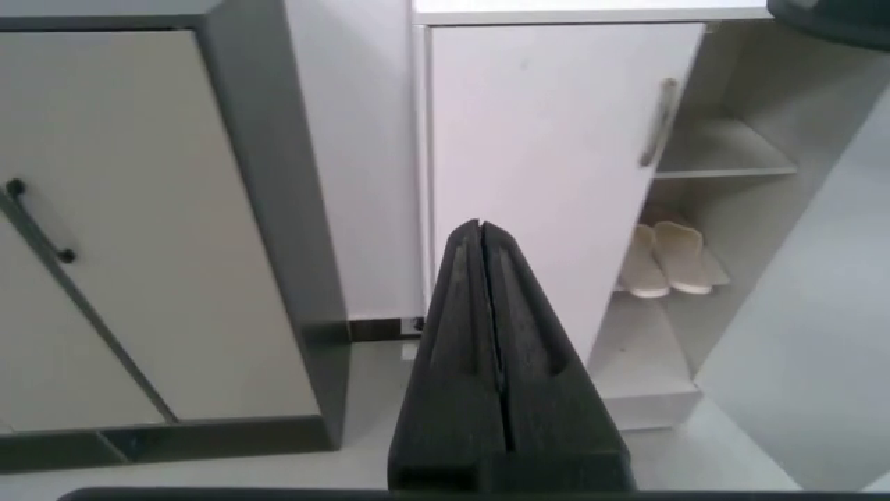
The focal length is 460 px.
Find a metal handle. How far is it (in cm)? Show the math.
Pixel: (659, 131)
Edges: (649, 165), (672, 78)
Span in pixels = sqrt((672 - 649)^2 + (165 - 78)^2) = 90 px
Actual span: about 8.7 cm
Distance from the camera = focal length * actual span / span in pixels = 460 * 8.7 / 90 = 44.5 cm
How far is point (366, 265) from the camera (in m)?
0.90
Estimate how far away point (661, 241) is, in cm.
75.7
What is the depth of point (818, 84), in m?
0.55
